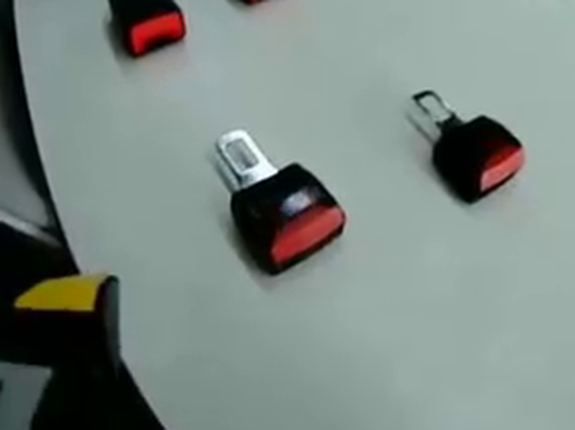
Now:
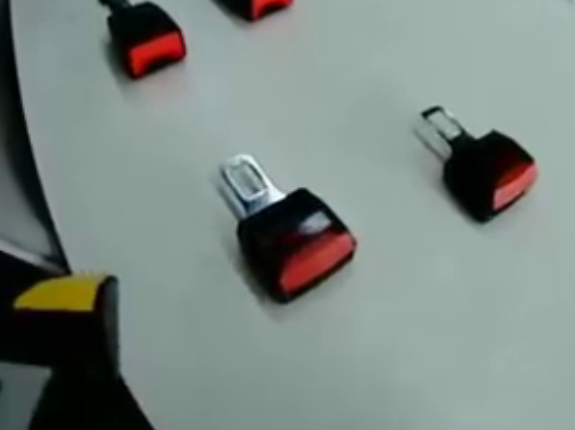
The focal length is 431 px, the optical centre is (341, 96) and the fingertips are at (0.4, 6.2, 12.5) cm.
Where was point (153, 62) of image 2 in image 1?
[154, 41]
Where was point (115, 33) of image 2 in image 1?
[116, 13]
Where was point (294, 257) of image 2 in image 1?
[286, 229]
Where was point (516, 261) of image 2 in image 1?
[506, 246]
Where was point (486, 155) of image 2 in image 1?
[474, 138]
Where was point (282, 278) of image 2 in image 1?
[273, 249]
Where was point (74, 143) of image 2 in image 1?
[74, 119]
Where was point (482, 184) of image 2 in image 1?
[469, 166]
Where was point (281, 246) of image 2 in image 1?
[273, 218]
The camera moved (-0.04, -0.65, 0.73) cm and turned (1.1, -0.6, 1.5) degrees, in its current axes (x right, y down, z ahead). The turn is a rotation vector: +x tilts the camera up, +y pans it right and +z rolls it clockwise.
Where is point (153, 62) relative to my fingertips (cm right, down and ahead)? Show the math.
In image 1: (154, 41)
Lens distortion: too large to triangulate
Depth by eye ≈ 29.7 cm
Right of the camera ≈ -13.8 cm
Down from the camera ≈ -2.5 cm
From the fingertips = (right, down, depth) - fingertips = (-13.8, -2.5, 29.7) - (0.4, 6.2, 12.5) = (-14.2, -8.7, 17.2) cm
Would closing now pinch that exact spot? no
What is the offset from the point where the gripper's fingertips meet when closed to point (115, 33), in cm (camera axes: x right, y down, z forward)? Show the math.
In image 1: (116, 13)
Lens distortion: too large to triangulate
Depth by eye ≈ 29.5 cm
Right of the camera ≈ -17.3 cm
Down from the camera ≈ -4.8 cm
From the fingertips = (right, down, depth) - fingertips = (-17.3, -4.8, 29.5) - (0.4, 6.2, 12.5) = (-17.7, -11.0, 17.0) cm
Would closing now pinch that exact spot? no
